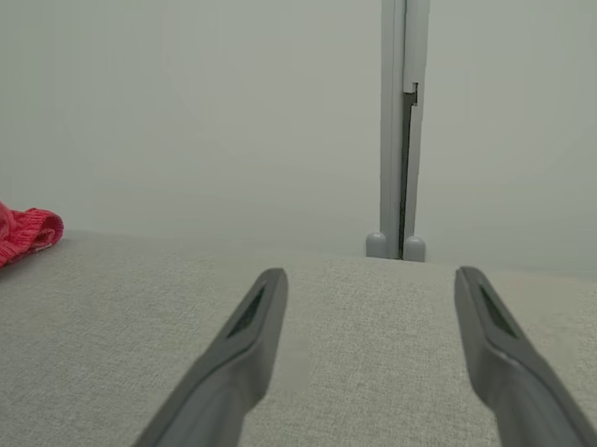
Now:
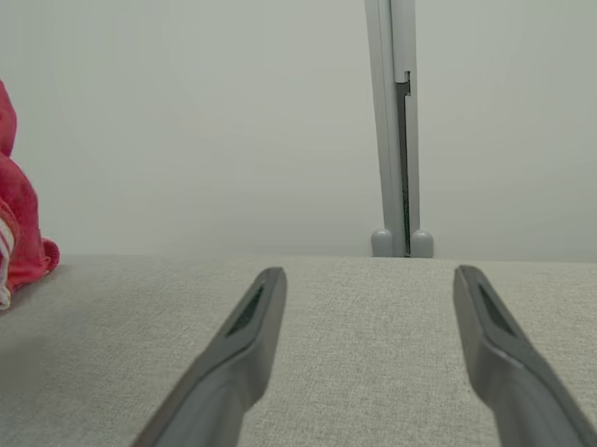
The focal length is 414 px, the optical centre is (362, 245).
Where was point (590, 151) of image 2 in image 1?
[582, 175]
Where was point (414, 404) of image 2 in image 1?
[407, 392]
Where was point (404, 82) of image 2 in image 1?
[412, 93]
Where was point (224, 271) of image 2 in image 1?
[227, 258]
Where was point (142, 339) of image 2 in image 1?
[148, 315]
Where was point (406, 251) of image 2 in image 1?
[398, 255]
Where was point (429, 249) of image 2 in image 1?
[421, 255]
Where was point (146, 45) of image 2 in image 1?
[162, 31]
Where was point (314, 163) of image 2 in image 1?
[316, 162]
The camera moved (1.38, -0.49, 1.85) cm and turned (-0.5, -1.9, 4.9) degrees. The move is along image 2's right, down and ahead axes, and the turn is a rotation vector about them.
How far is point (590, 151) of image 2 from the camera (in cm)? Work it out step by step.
Match in image 1: (582, 175)
Lens distortion: small
With the camera's turn undone = (582, 175) rotated by (0.5, 1.9, -4.9) degrees = (593, 150)
Disparity in x = 593 - 590 = 3 px, too small to triangulate
Depth by eye ≈ 61.8 cm
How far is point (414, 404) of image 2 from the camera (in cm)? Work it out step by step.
Match in image 1: (407, 392)
Lens distortion: small
With the camera's turn undone = (407, 392) rotated by (0.5, 1.9, -4.9) degrees = (433, 384)
Disparity in y = 384 - 404 = -20 px
Pixels from centre = 384 - 245 = 139 px
Depth = (focal length × move down - pixels from centre × move ahead) / disparity = (414 × (-0.49) - 139 × 1.85) / (-20) = (-202.86 - 257.15) / (-20) = -460.01 / (-20) = 23.0 cm
